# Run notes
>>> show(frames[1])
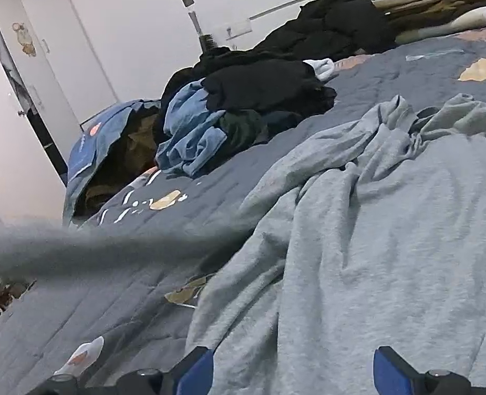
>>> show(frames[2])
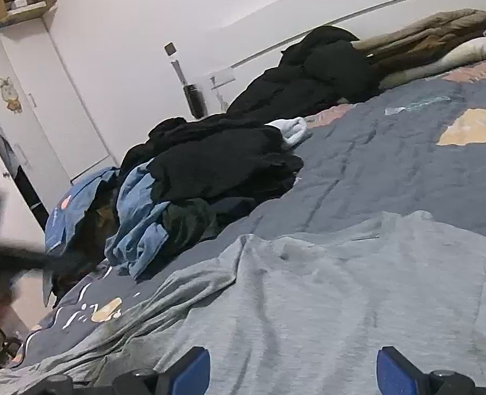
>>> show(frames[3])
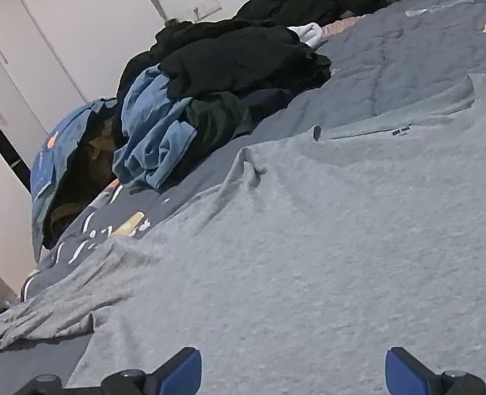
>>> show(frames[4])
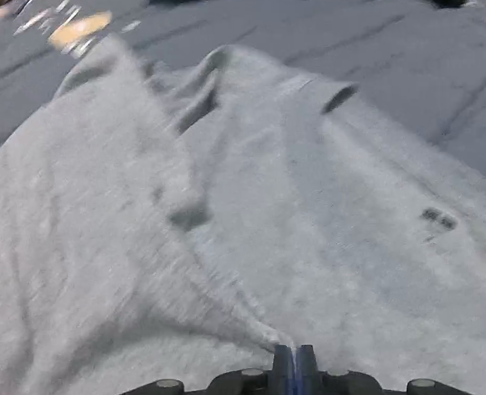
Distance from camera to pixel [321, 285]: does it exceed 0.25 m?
no
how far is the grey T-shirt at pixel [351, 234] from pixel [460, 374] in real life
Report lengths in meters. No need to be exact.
They're about 0.08 m apart.
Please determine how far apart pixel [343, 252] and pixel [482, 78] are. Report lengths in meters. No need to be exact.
I get 0.21 m.
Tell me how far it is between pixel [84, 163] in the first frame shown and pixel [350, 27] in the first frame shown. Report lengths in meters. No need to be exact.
I get 1.01 m.
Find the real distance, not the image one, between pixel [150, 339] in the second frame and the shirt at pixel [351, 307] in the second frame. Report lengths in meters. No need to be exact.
0.24 m
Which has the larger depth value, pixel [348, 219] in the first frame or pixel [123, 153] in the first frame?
Pixel [123, 153] in the first frame, I'd say.
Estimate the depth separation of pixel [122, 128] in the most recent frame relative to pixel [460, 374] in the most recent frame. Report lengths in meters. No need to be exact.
Pixel [122, 128] in the most recent frame is farther by 0.09 m.
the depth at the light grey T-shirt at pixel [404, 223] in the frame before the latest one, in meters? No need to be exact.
Around 0.23 m.
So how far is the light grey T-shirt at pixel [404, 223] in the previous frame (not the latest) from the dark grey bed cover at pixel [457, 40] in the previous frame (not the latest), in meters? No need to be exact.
Approximately 0.45 m.
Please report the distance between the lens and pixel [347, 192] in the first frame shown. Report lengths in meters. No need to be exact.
Close to 0.40 m.
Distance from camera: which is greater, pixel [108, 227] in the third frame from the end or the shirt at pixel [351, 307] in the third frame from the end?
I think pixel [108, 227] in the third frame from the end.
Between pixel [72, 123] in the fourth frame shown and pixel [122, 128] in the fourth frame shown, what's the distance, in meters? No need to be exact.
I'd say 0.04 m.
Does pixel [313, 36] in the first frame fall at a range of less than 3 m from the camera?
yes
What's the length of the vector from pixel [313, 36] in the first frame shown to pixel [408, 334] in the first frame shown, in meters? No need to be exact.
The distance is about 1.37 m.
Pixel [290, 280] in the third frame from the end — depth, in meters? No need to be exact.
Maybe 0.42 m.
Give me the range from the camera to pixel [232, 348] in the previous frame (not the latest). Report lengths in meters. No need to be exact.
0.22 m from the camera.
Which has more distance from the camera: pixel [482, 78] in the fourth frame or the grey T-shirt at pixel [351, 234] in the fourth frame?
Pixel [482, 78] in the fourth frame, I'd say.
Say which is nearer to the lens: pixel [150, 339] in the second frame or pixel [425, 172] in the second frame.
Pixel [150, 339] in the second frame, by the look of it.
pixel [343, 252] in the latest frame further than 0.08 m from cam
yes
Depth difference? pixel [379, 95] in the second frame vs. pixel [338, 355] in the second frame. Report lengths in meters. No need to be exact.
by 0.86 m
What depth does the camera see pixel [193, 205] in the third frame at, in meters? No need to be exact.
Close to 0.39 m.
